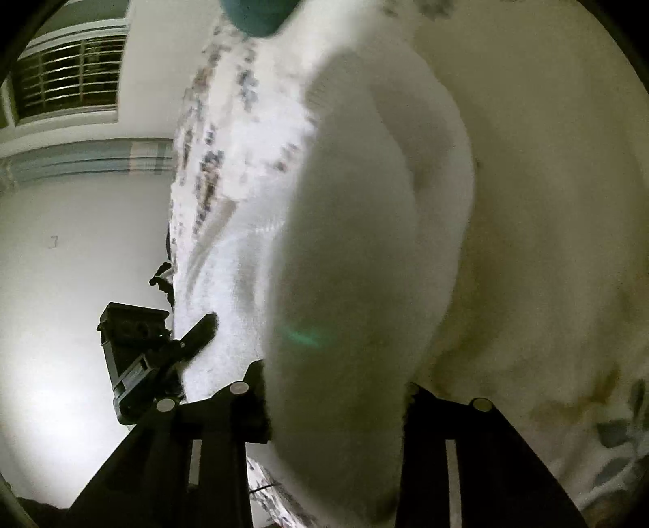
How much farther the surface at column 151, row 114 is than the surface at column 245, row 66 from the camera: 93.8 centimeters.
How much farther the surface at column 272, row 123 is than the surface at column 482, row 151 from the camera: 15.8 centimeters.
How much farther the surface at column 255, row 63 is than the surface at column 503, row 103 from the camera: 20.5 centimeters.
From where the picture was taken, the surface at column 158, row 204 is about 199.1 centimeters away.
